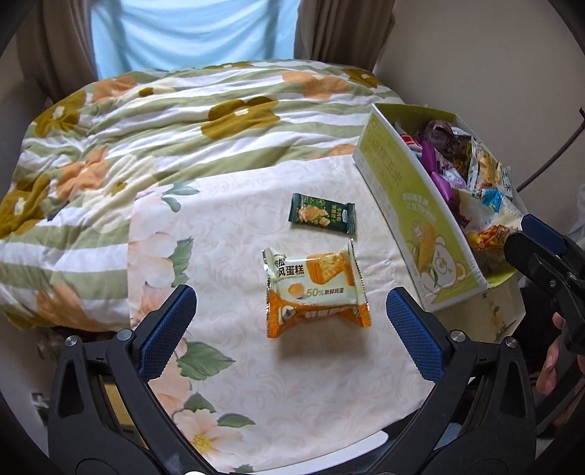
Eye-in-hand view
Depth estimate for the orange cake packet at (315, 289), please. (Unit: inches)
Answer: 9 inches.
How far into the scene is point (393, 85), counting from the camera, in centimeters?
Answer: 112 centimeters.
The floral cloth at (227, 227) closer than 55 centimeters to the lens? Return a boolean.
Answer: True
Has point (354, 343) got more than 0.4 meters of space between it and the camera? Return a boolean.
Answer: False
